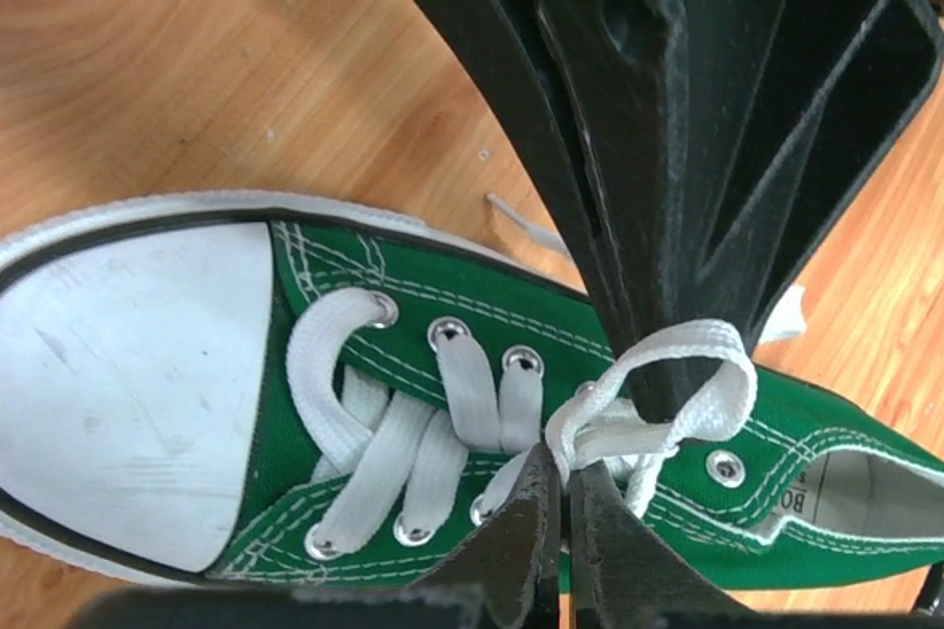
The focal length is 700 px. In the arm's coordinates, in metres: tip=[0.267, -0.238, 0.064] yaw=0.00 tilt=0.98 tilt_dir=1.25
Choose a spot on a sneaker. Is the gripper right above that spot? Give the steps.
Sneaker: at (409, 316)
Going straight down, the gripper lands at: (483, 440)
Error right in the image: about -0.031 m
Error up in the image: about 0.030 m
Image right, in the arm's axes = (cos(yaw), sin(yaw)) = (cos(0.00), sin(0.00)) = (1.000, 0.000)
Image up, in the arm's axes = (-sin(yaw), cos(yaw)) = (0.000, 1.000)
Move = error right * image right + error up * image up = -0.031 * (1.000, 0.000) + 0.030 * (0.000, 1.000) = (-0.031, 0.030) m
Target = tip + move = (0.267, -0.238) + (-0.031, 0.030) = (0.236, -0.208) m
Distance to move = sqrt((-0.031)^2 + 0.030^2) = 0.043 m
Lined up (within 0.02 m)? 0.043 >= 0.02, so no
